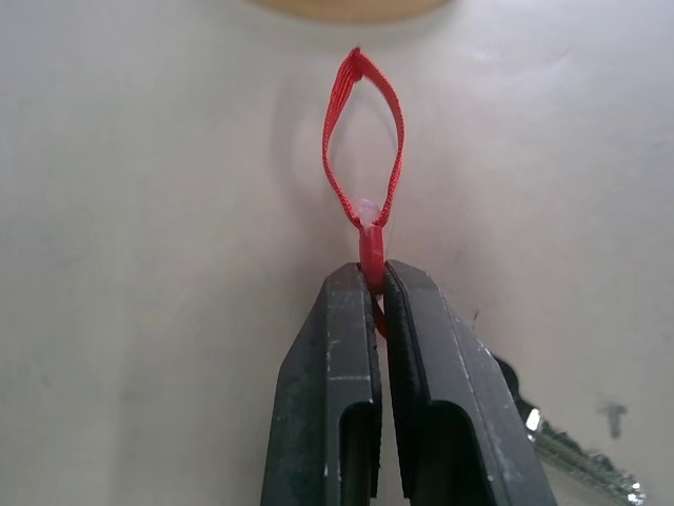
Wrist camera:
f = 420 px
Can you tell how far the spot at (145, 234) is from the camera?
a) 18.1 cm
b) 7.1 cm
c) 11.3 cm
c)
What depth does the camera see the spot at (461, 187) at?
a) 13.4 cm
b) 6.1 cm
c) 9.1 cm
a)
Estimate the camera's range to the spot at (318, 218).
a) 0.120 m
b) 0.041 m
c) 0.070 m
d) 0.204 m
a)
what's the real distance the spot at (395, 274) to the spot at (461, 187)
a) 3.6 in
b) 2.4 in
b)
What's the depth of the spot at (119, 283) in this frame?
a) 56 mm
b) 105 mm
b)
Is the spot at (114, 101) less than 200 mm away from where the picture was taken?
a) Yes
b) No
a)
